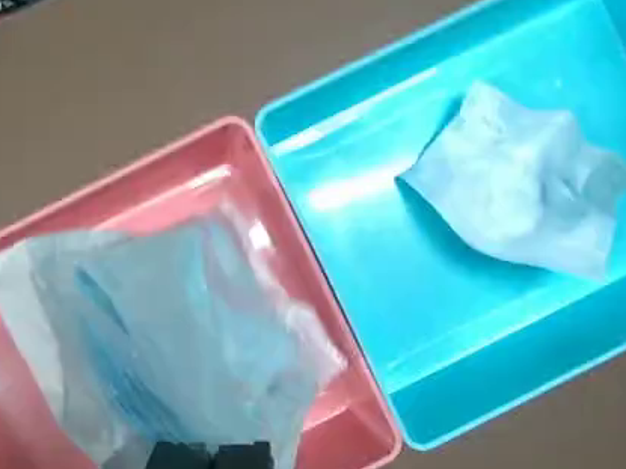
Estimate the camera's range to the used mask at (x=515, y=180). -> Its depth is about 45.5 cm.
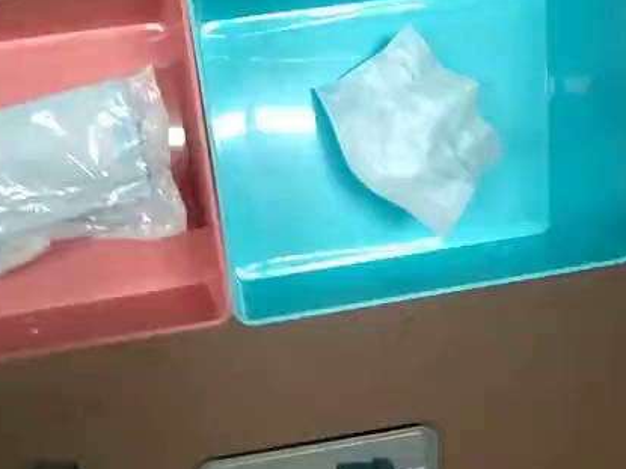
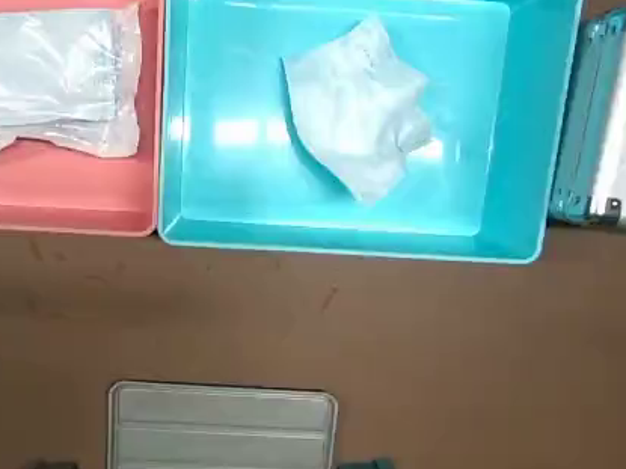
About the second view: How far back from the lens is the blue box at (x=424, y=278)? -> 47.2 cm.
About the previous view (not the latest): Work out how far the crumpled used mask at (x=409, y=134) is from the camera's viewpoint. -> That's 49.9 cm.
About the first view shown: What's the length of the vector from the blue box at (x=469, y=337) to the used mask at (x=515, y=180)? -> 12.9 cm or so.
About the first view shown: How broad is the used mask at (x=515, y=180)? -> 14.2 cm or so.
